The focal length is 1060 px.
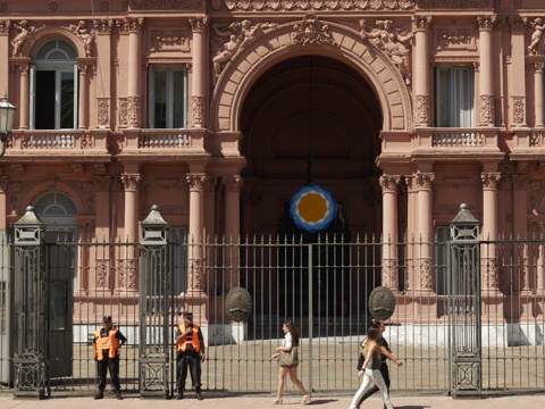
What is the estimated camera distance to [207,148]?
3281 centimetres

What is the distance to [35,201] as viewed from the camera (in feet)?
109

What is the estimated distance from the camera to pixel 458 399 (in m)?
19.7

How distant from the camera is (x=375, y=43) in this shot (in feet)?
108

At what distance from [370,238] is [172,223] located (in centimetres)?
1028

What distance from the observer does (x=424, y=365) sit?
26.7 meters

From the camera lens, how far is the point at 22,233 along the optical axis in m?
20.6

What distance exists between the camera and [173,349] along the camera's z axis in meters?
20.4

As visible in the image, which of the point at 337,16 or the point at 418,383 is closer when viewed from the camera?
the point at 418,383

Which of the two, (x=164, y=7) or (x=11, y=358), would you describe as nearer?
(x=11, y=358)

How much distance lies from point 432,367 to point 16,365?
1059cm

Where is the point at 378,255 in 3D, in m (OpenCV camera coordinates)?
(3.83, 1.83, 38.23)

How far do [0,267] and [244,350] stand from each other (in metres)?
9.25

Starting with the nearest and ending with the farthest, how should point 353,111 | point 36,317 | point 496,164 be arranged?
point 36,317, point 496,164, point 353,111

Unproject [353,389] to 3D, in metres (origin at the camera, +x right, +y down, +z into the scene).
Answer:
(1.59, 3.61, 20.72)

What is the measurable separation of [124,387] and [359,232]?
1998cm

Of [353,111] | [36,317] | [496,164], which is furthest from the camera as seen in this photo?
[353,111]

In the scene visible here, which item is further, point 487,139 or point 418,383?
point 487,139

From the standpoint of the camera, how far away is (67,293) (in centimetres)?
2339

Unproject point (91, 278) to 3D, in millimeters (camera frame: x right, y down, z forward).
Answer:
(-5527, 2271, 32615)

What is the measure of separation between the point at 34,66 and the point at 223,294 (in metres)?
9.58

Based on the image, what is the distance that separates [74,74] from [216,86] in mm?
4532

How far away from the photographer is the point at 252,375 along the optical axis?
2459 cm
